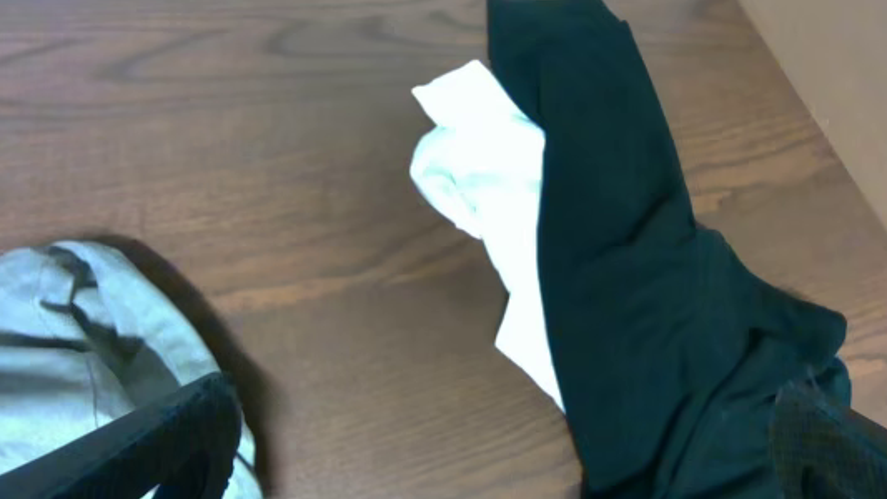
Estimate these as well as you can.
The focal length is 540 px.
Question: Along the gripper's forward direction, how far do the fingertips have left to the white cloth at <478, 157>? Use inches.
Answer: 15 inches

Question: Where does the black garment at <681, 340> sit laterally compared with the fingertips? Use inches.
Answer: Right by 5 inches

Question: Quick one: is the white cloth at <478, 157> leftward of the tool tip?
Answer: Yes

Question: How far forward must the end effector still travel before its fingertips come level with the black garment at <681, 340>? Use inches.
Answer: 10 inches

